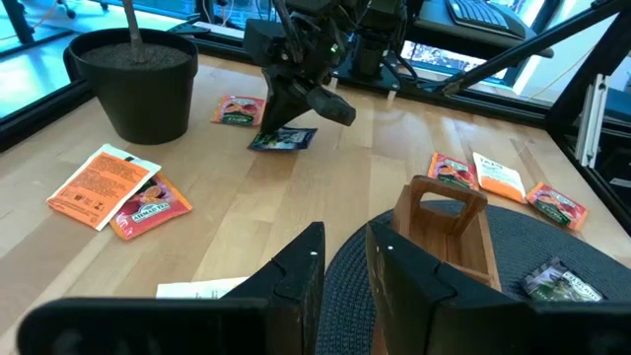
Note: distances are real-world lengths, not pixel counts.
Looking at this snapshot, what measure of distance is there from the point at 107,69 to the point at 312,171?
22.8 cm

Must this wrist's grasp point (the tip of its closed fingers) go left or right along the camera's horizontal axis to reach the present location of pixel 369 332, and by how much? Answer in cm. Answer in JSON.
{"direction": "right", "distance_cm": 2.8}

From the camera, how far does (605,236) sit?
1.241 ft

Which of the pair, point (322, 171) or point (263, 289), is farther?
point (322, 171)

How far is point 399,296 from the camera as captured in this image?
0.074 m

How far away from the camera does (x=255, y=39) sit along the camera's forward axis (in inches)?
12.97

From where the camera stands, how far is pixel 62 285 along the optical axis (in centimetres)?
23.3

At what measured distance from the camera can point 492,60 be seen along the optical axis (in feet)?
1.728

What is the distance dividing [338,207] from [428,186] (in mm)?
96

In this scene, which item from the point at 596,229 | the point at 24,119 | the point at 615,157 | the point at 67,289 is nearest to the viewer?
the point at 67,289

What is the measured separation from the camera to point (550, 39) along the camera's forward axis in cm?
49.0

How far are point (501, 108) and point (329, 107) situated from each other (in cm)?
40.1

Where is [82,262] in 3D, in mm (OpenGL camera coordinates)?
(-186, -65, -249)

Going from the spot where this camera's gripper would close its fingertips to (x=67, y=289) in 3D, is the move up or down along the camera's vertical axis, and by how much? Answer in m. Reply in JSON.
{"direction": "down", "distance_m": 0.061}

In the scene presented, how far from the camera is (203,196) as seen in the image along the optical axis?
32.4 centimetres

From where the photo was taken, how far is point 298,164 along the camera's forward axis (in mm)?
391

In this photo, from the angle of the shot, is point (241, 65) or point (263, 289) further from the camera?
point (241, 65)

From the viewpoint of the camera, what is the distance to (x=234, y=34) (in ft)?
2.135

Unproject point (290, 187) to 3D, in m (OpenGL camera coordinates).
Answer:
(-0.031, -0.008, -0.355)

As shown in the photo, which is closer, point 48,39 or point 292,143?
point 292,143

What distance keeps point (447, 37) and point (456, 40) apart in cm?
2.6

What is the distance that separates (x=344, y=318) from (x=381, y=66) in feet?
1.539

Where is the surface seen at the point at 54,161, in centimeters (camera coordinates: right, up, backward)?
(-27.4, 2.0, -32.8)

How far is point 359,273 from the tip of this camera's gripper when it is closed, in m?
0.184

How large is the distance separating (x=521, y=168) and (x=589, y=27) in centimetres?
23.5

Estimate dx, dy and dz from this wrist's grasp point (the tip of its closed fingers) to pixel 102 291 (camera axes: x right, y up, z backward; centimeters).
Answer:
(-17.1, -6.3, -12.5)

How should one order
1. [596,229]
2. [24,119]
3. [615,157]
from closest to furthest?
[24,119] < [596,229] < [615,157]
